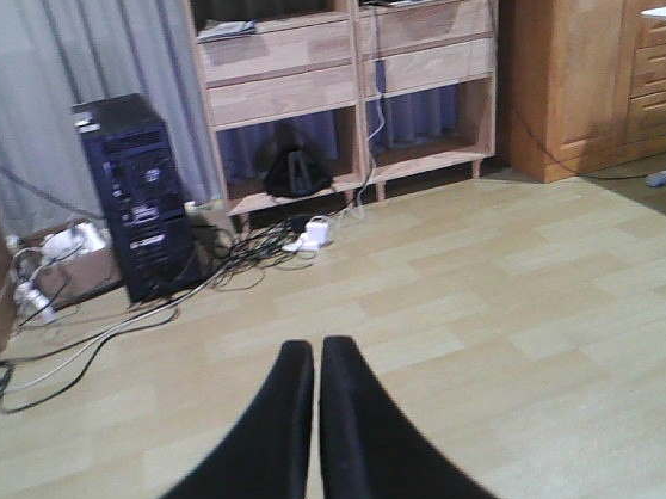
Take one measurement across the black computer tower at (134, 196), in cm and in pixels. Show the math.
Real size ≈ 24.3 cm
Opposite edges: (102, 206), (180, 182)
Size in the image = √((180 - 102)² + (206 - 182)²) = 82 px
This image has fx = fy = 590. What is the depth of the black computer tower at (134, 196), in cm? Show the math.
Distance = focal length × real size / size in the image = 590 × 24.3 / 82 = 174.8 cm
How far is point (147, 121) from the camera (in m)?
1.816
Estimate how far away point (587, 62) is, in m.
2.303
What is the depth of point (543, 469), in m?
1.206
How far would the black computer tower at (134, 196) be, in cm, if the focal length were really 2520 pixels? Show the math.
Distance = focal length × real size / size in the image = 2520 × 24.3 / 82 = 746.8 cm
